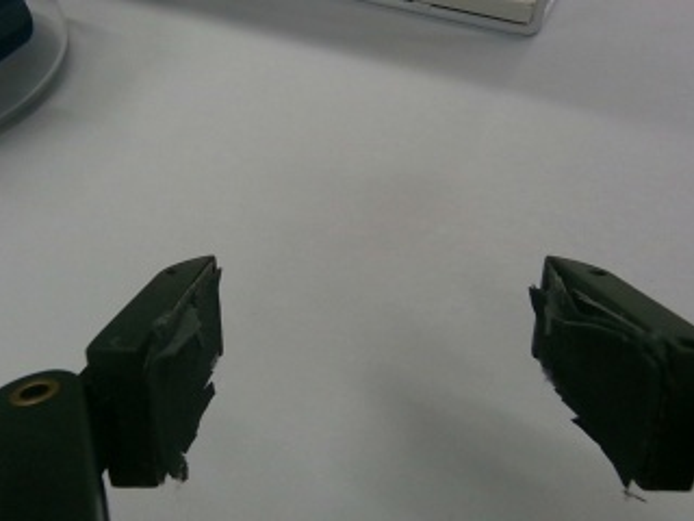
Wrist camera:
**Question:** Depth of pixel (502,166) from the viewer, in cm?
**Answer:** approximately 19.1cm

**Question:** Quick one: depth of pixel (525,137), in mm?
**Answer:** approximately 198mm

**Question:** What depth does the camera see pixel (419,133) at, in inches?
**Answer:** approximately 8.0in

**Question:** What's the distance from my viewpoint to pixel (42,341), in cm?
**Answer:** approximately 16.4cm

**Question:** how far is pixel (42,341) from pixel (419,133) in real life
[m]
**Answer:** approximately 0.167m

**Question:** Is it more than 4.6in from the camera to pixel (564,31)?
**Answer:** yes

